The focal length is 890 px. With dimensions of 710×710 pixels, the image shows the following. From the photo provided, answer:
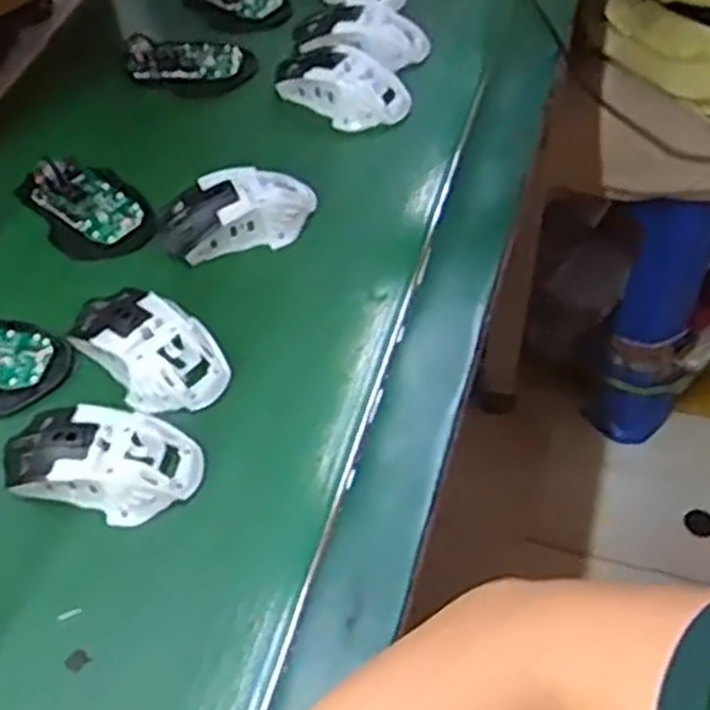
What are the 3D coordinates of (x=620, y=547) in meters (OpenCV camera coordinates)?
(0.376, 0.274, 1.241)

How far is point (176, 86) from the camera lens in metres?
0.760

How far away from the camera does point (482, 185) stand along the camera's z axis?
669 millimetres

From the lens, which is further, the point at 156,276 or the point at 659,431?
the point at 659,431

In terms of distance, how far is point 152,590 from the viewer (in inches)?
18.89

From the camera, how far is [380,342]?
58.1 cm

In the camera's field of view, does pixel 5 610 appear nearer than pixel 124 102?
Yes

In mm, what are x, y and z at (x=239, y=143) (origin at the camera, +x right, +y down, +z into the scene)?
(-92, -167, 717)

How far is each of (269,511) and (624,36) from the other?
0.751m

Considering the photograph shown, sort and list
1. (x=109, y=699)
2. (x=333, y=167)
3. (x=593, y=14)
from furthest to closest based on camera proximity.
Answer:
(x=593, y=14) > (x=333, y=167) > (x=109, y=699)

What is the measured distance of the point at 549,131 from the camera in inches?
42.20

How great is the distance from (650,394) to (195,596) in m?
0.987

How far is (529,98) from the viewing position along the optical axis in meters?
0.714

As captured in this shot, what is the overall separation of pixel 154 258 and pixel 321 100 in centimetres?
20.0

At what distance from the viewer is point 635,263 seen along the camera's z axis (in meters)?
1.273

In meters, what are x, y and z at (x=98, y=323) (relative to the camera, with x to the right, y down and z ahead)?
(-0.162, -0.019, 0.563)

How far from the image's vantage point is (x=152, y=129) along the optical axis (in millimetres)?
736

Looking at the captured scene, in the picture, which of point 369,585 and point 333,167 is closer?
point 369,585

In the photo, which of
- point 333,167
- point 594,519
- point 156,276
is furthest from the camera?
point 594,519

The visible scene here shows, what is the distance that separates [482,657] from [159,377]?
28.1 cm

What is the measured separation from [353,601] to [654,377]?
36.55 inches

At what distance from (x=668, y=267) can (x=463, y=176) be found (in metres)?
0.692

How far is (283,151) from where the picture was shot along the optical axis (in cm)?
70.7
